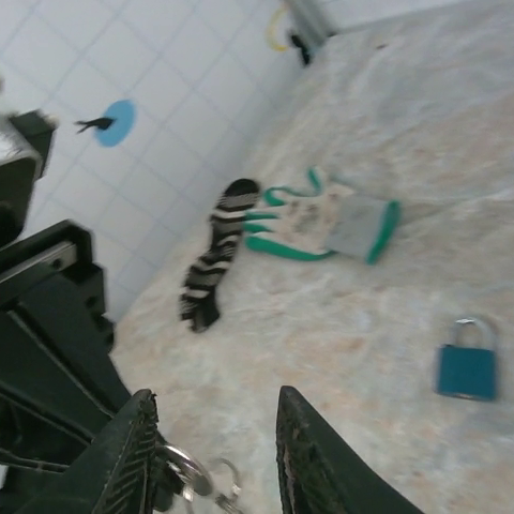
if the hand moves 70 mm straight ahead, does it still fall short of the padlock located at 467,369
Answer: Yes.
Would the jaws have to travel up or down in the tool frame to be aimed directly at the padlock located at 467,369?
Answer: down
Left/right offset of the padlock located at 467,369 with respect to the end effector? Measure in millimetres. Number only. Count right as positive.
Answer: 184
